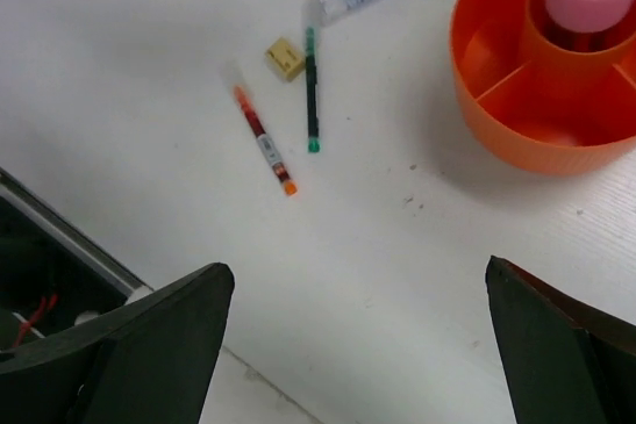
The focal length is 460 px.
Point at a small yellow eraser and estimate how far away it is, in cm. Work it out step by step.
Location: (285, 57)
Edge pixels: (275, 69), (296, 48)
Size in the image = sqrt((296 - 275)**2 + (69 - 48)**2) = 30 px
Actual size ~ 2.5 cm
Distance from the camera = focal length * actual size / size in the image = 460 * 2.5 / 30 = 38.3 cm
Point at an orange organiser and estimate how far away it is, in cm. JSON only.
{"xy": [559, 112], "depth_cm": 31.0}
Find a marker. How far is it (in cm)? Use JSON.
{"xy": [234, 79], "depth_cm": 41.5}
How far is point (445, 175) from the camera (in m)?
0.361
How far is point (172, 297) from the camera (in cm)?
10.9
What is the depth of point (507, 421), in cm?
32.3
